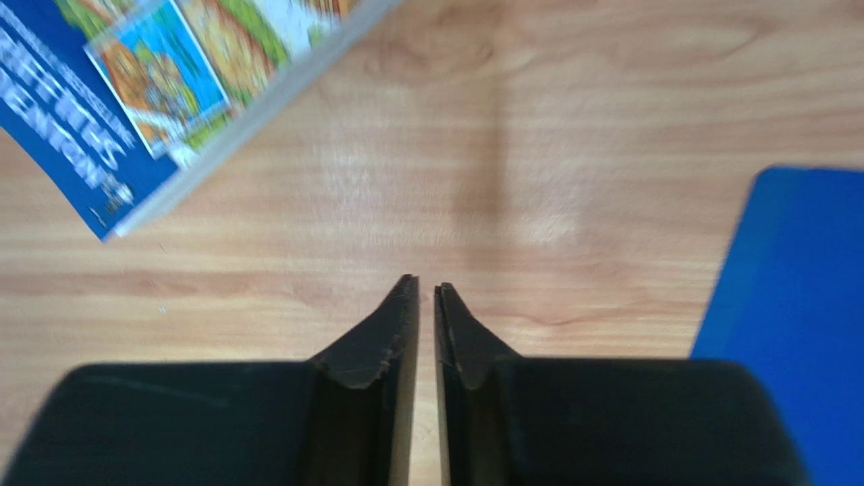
How far are the fingers' ends from the slate blue book seen at column 784, row 316? Give it in cm. Format: JSON
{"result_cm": 14.9}

